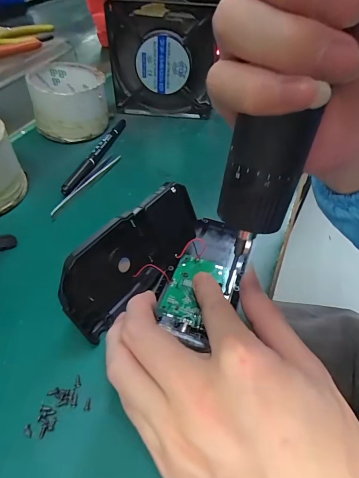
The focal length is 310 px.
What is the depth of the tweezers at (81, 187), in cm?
30.3
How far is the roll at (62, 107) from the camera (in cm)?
35.4
